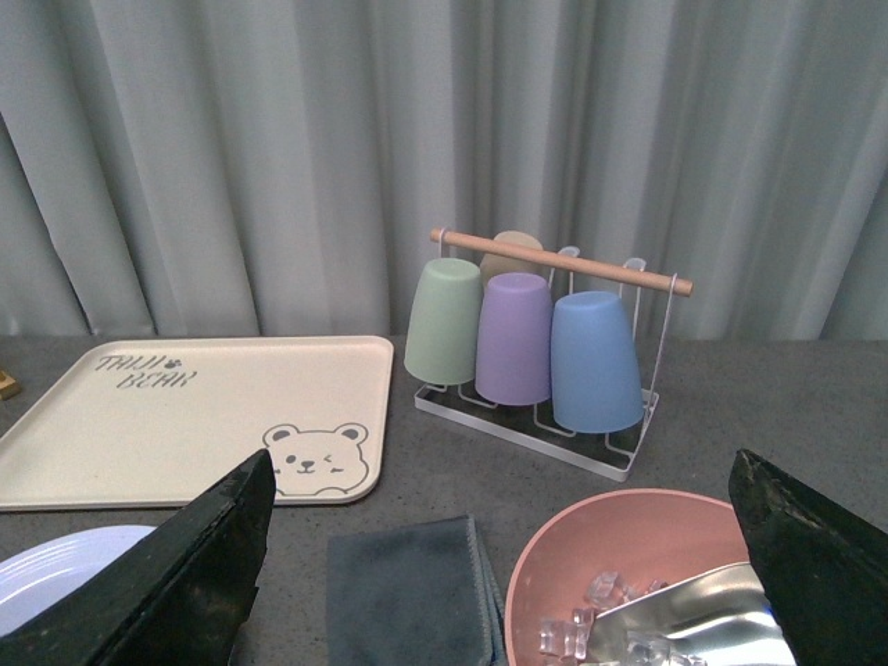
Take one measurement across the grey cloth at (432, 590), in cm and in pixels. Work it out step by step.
Physical size: about 12.6 cm
Edge pixels: (326, 590), (498, 590)
Size in pixels = 498 - 326 = 172 px
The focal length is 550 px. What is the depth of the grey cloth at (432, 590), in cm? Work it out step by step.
Distance = focal length * physical size / size in pixels = 550 * 12.6 / 172 = 40.3 cm
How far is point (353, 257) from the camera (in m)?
0.687
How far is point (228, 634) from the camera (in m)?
0.084
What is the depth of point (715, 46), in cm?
59.4
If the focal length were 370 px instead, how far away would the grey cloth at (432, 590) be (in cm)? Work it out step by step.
Distance = focal length * physical size / size in pixels = 370 * 12.6 / 172 = 27.1 cm
